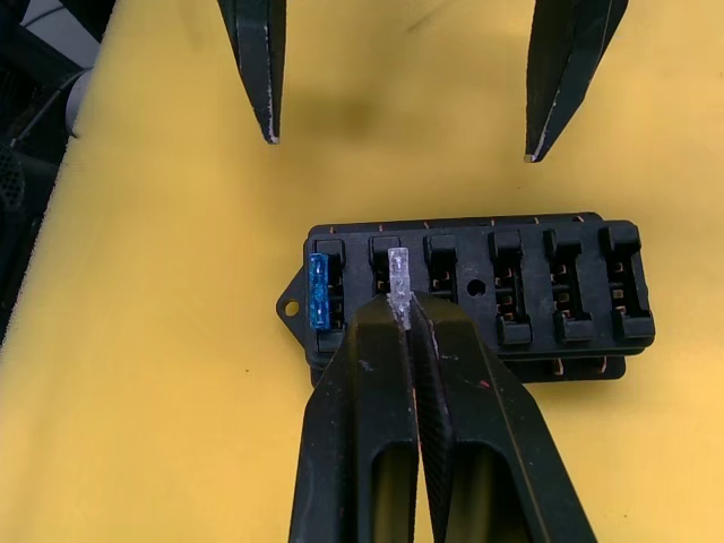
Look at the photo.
true distance the point at x=453, y=224 to the point at x=248, y=216:
68 millimeters.
farthest of the point at x=225, y=225 and the point at x=350, y=311:
The point at x=225, y=225.
nearer of the point at x=453, y=224 and the point at x=97, y=231:
The point at x=453, y=224.
measured distance the point at x=225, y=225 to the point at x=535, y=26:
112 millimeters.
the point at x=248, y=216 distance from lens:
149 millimeters.
camera-to-point at x=535, y=26 distance:
122 millimeters.
viewer distance to the point at x=708, y=282:
141 millimeters.
the point at x=97, y=231 to the point at x=708, y=282 dist:
205 millimeters.
